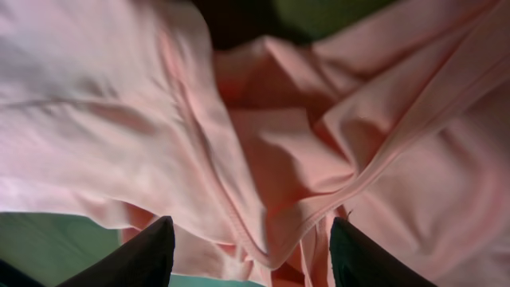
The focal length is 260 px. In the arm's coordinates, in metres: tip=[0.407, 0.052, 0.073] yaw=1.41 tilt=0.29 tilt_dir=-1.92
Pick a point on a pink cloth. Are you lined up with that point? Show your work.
Pink cloth: at (264, 134)
Where the gripper would land: (273, 188)
Offset right in the image ≈ -0.007 m
Offset up in the image ≈ 0.024 m
Image right, in the arm's axes = (cos(yaw), sin(yaw)) = (cos(1.41), sin(1.41)) = (0.160, 0.987)
Image up, in the arm's axes = (-sin(yaw), cos(yaw)) = (-0.987, 0.160)
Move = offset right · image right + offset up · image up = -0.007 · (0.160, 0.987) + 0.024 · (-0.987, 0.160) = (-0.025, -0.003) m
Target = tip + move = (0.407, 0.052) + (-0.025, -0.003) = (0.382, 0.049) m
Length of the move = √((-0.025)² + (-0.003)²) = 0.025 m
Lined up (within 0.02 m)? 0.025 ≥ 0.02, so no
